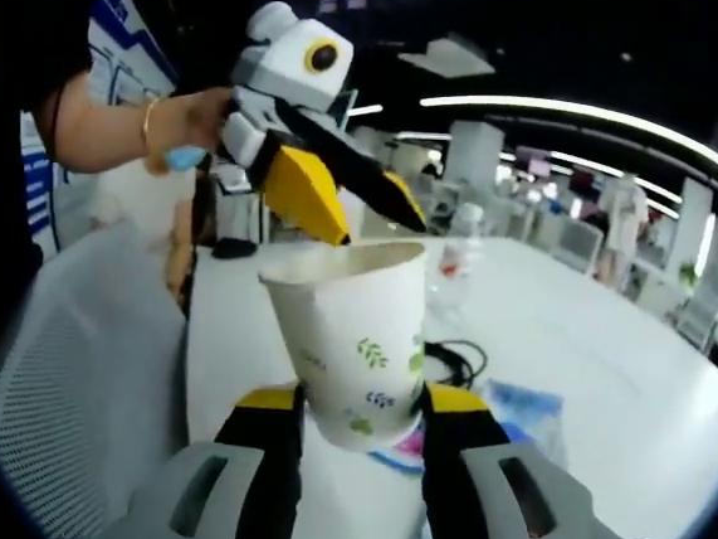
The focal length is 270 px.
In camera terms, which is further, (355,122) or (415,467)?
(355,122)

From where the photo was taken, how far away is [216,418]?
191 mm

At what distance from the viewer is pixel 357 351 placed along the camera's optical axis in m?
0.076

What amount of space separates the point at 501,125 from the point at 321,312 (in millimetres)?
6311

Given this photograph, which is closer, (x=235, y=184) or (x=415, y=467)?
(x=415, y=467)

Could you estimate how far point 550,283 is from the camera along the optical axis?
614 mm

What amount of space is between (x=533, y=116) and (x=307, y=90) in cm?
570.7

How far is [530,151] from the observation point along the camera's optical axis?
270.7cm

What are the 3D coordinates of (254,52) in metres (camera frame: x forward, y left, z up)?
(0.123, 0.069, 0.144)

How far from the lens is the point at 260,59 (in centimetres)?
12.0

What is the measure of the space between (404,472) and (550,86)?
14.548ft

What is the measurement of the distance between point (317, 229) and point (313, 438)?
186 mm

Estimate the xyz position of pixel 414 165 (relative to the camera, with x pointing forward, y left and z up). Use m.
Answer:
(5.016, -1.115, 2.088)

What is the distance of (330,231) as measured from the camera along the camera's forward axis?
0.105 metres

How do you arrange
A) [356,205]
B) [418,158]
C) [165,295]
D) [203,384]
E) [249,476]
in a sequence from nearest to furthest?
[249,476] < [203,384] < [165,295] < [356,205] < [418,158]

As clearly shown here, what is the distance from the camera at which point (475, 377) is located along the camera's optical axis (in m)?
0.283

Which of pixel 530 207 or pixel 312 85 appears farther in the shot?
pixel 530 207

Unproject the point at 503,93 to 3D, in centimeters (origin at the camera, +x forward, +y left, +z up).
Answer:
(312.9, -232.3, 281.4)

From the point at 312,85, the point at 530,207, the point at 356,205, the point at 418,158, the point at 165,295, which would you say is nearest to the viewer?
the point at 312,85

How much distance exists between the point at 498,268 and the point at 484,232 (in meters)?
2.381

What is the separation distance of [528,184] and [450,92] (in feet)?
7.890

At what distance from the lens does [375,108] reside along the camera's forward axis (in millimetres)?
5003

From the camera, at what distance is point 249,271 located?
46.5 centimetres
